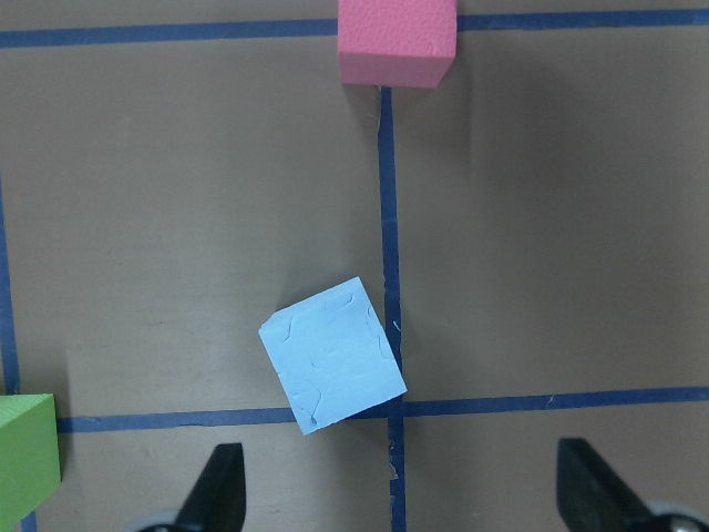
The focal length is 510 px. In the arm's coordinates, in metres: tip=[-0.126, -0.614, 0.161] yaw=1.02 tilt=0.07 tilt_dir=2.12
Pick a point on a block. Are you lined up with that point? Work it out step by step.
Block: pixel (334, 355)
Spot straight below the gripper: (376, 368)
Error right in the image ~ -0.021 m
Error up in the image ~ 0.008 m
Image right, in the arm's axes = (cos(yaw), sin(yaw)) = (cos(1.02), sin(1.02)) = (0.523, 0.852)
Image up, in the arm's axes = (-sin(yaw), cos(yaw)) = (-0.852, 0.523)
Move = error right * image right + error up * image up = -0.021 * (0.523, 0.852) + 0.008 * (-0.852, 0.523) = (-0.018, -0.014) m
Goal = tip + move = (-0.126, -0.614) + (-0.018, -0.014) = (-0.144, -0.628) m
Distance to move = sqrt((-0.018)**2 + (-0.014)**2) = 0.023 m
Lined up (within 0.02 m)? 0.023 >= 0.02, so no
